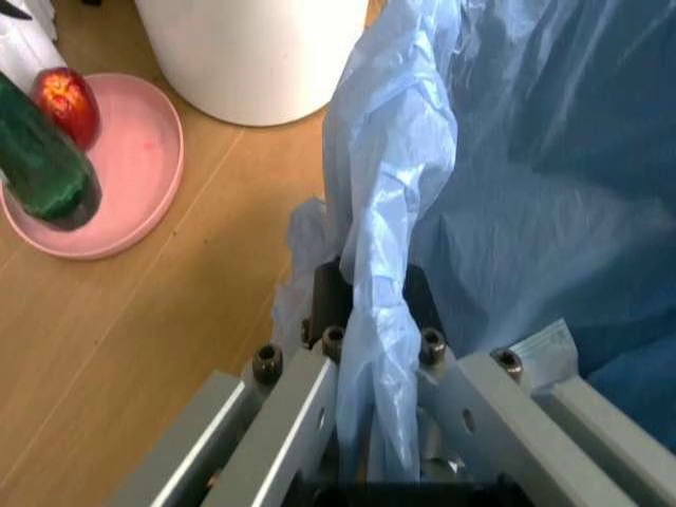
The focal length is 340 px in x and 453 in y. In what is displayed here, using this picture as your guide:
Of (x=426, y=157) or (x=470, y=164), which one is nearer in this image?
(x=426, y=157)

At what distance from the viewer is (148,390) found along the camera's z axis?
38.2 centimetres

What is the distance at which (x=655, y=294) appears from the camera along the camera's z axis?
0.195m

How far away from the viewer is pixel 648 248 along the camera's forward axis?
19.3 centimetres

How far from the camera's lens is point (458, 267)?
0.242 m

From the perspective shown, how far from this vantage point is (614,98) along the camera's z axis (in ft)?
0.577

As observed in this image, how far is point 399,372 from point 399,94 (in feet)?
0.207

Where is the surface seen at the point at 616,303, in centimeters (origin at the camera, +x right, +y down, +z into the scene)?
(17.3, 2.2, 20.6)

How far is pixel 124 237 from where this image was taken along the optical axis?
0.424 metres

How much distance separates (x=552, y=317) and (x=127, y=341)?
1.404 feet

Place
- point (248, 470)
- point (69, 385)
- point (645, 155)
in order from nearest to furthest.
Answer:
point (248, 470)
point (645, 155)
point (69, 385)

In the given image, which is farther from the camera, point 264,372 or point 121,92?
point 121,92

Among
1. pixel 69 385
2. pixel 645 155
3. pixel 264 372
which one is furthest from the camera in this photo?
pixel 69 385

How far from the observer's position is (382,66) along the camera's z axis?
4.33 inches

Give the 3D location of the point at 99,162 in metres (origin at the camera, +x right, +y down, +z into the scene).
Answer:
(-0.318, -0.094, 0.453)

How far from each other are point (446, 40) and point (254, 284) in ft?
1.127

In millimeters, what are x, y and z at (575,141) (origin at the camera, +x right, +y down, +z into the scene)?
(139, -50, 195)

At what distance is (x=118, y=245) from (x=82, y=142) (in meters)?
0.120

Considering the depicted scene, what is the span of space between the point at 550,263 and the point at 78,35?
2.220 ft

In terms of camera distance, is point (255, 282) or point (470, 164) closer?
point (470, 164)

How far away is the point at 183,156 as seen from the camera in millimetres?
457

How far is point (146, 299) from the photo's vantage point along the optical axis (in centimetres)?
41.3

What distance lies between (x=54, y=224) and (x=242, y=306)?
9.32 inches
